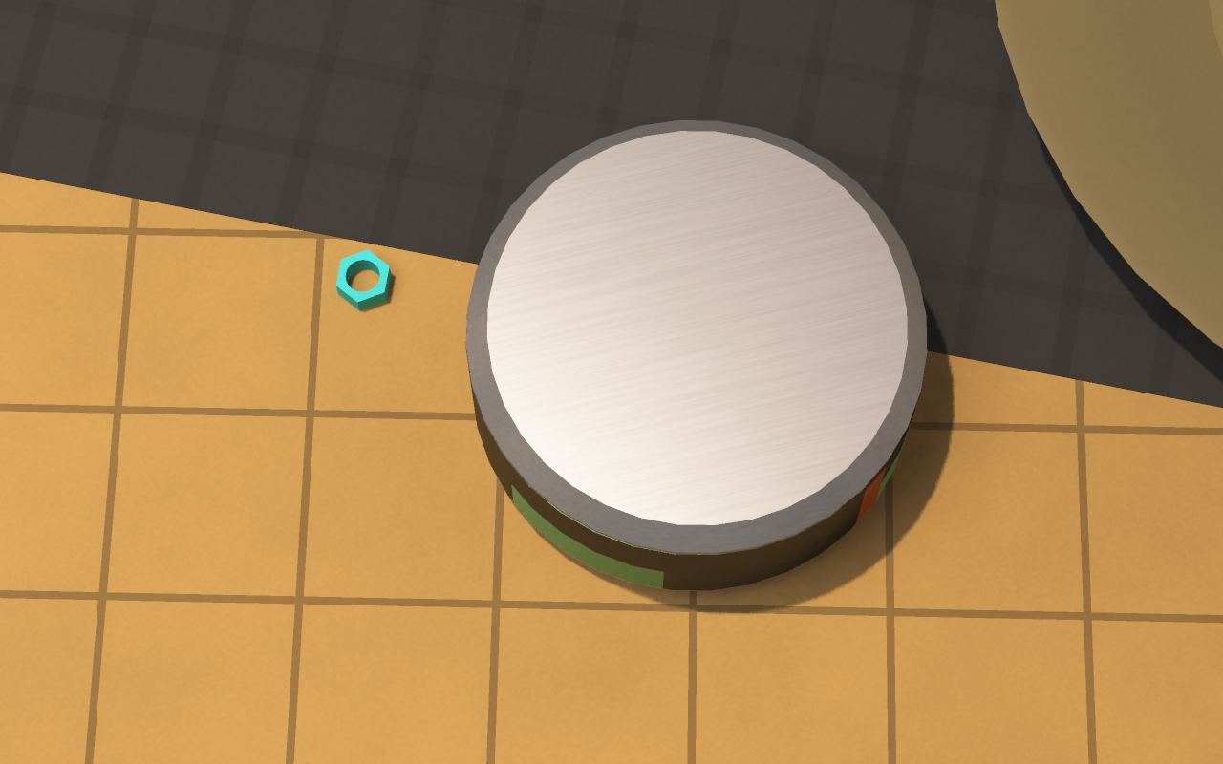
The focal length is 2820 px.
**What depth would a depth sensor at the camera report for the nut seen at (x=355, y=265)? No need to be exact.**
55cm

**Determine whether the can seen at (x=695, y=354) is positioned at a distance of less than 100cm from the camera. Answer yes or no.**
Yes

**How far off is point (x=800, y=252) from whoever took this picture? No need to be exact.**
52cm

